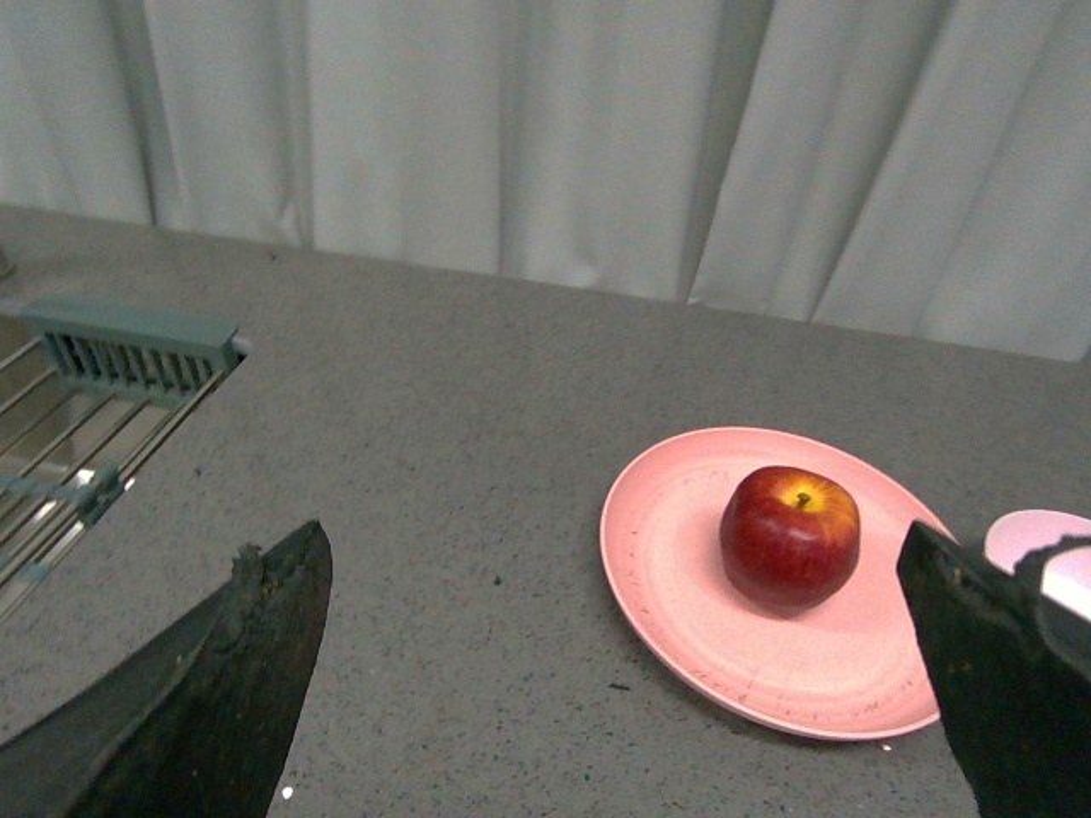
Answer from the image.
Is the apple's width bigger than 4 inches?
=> No
